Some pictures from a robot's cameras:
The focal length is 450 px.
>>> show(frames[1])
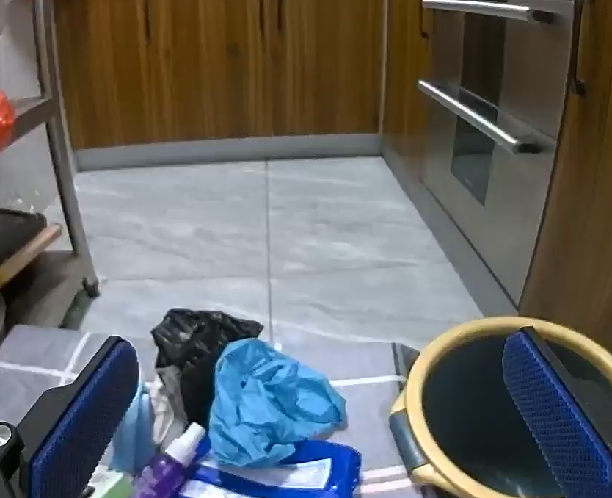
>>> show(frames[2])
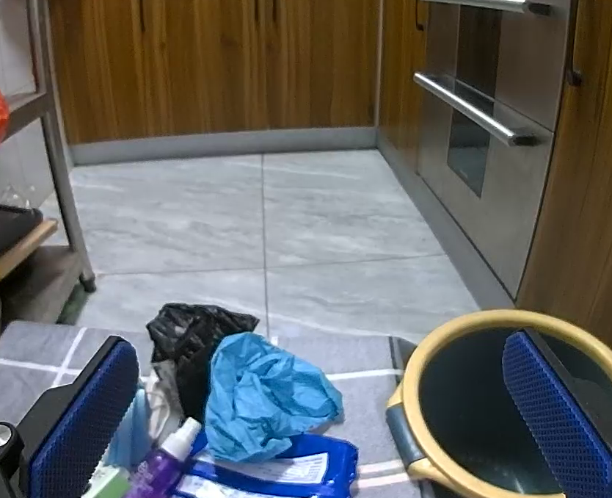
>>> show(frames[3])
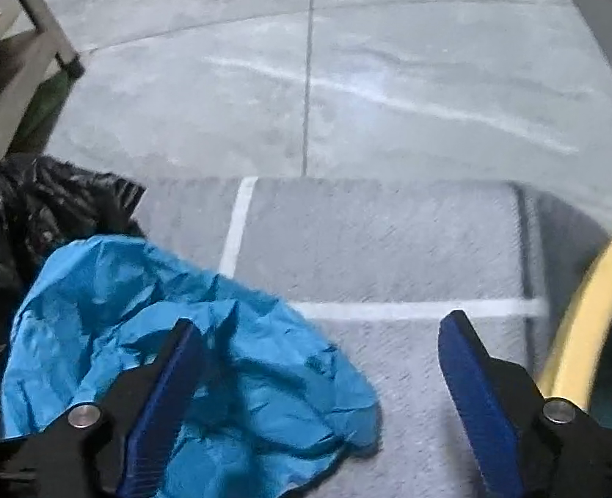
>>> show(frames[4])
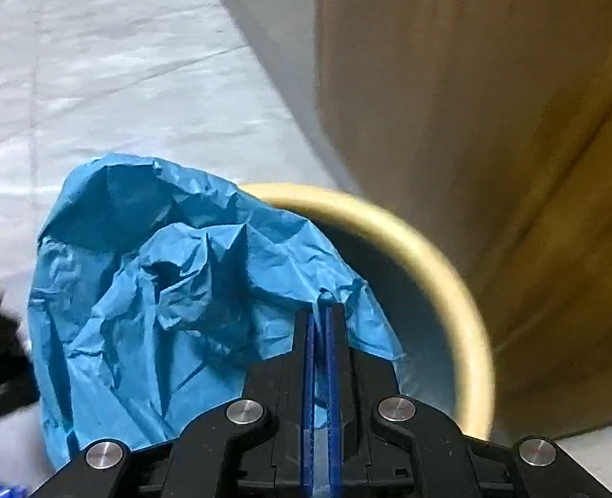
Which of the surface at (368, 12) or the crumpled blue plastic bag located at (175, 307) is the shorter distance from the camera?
crumpled blue plastic bag located at (175, 307)
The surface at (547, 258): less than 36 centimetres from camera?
yes
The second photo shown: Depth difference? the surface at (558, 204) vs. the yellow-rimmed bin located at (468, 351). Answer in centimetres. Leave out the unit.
9.0
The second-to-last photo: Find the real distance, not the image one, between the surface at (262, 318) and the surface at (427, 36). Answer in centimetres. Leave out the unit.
56.8
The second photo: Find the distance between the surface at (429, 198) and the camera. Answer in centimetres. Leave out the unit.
116.5
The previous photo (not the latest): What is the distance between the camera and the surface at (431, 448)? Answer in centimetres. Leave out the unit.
15.7
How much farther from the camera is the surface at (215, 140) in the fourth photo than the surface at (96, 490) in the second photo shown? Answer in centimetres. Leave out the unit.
41.8
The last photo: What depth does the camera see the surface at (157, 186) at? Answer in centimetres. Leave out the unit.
13.4
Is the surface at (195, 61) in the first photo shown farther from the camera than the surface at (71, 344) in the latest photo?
yes
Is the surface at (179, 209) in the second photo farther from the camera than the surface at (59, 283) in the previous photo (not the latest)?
yes
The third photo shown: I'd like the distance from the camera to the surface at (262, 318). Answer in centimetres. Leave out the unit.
14.5
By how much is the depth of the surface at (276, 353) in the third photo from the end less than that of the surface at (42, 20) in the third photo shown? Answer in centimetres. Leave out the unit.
12.8
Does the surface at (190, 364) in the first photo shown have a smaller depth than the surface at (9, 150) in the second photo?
yes
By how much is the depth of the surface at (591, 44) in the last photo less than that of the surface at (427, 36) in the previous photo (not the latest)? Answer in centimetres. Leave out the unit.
42.0
